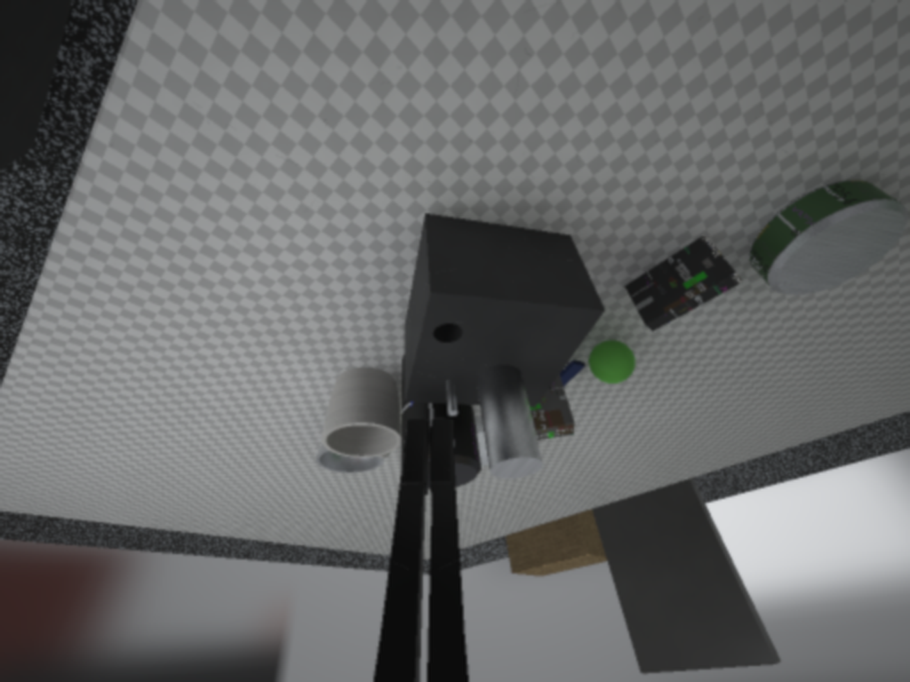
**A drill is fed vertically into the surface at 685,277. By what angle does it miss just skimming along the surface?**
0 degrees

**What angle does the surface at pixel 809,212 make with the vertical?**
0 degrees

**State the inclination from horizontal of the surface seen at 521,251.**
90 degrees

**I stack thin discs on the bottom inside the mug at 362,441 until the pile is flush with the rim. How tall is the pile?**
6.2 cm

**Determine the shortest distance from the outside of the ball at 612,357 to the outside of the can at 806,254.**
11.6 cm

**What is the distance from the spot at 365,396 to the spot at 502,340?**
17.1 cm

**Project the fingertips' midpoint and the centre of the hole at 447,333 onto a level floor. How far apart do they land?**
6.0 cm

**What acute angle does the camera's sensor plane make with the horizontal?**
50 degrees

